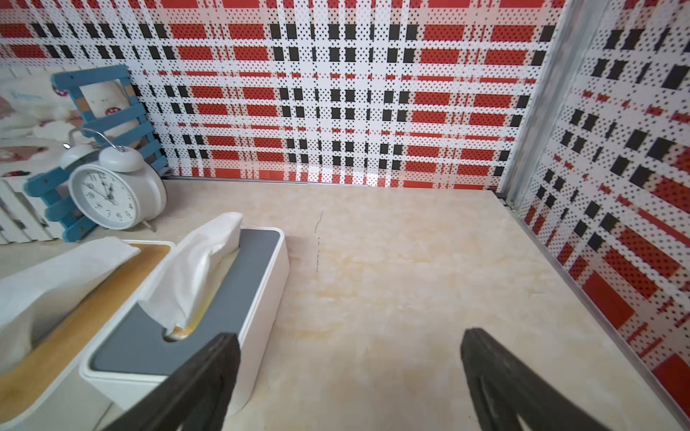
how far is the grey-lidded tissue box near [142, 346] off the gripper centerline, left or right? 0.171m to the left, approximately.
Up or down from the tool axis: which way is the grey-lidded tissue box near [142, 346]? You'd move down.
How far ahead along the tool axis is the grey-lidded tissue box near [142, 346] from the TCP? 0.069m or so.
